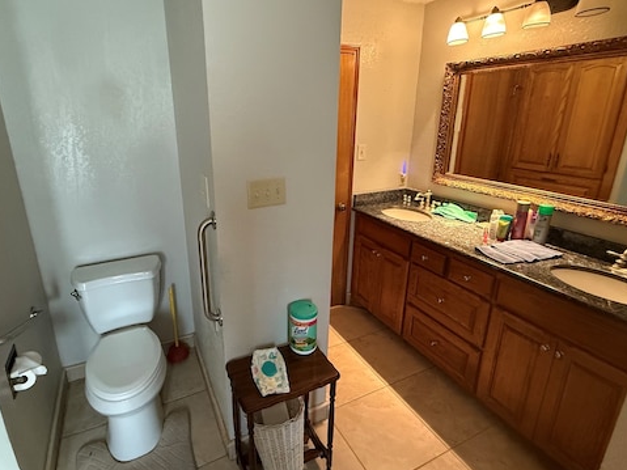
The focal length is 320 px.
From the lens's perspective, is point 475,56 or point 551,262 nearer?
point 551,262

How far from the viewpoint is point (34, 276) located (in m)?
1.54

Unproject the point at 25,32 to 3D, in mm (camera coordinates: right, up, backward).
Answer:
(-1361, 959, -1304)

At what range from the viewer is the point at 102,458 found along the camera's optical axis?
4.97 ft

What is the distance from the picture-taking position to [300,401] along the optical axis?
1.46 meters

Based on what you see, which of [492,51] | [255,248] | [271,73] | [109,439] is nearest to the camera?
[271,73]

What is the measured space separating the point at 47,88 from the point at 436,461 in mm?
2605

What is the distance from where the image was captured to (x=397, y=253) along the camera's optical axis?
2.23 m

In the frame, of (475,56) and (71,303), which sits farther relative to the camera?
(475,56)

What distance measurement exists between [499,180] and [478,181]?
0.13 metres

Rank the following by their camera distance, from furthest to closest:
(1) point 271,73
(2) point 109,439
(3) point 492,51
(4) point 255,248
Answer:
(3) point 492,51, (2) point 109,439, (4) point 255,248, (1) point 271,73

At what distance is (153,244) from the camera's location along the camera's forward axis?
191 centimetres

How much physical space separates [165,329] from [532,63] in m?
2.76

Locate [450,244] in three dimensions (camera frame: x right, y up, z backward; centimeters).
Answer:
(74, -4, -188)

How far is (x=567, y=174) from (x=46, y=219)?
2.80m

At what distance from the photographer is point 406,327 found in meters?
2.31

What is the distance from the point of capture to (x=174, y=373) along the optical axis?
2.01 m

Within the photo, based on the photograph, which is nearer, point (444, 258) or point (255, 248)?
point (255, 248)

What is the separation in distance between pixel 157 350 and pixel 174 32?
1558mm

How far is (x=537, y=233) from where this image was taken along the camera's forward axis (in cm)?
194

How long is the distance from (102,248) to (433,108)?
244 centimetres

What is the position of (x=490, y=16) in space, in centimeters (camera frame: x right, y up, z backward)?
(101, 127, -190)

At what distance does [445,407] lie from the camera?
1.98m
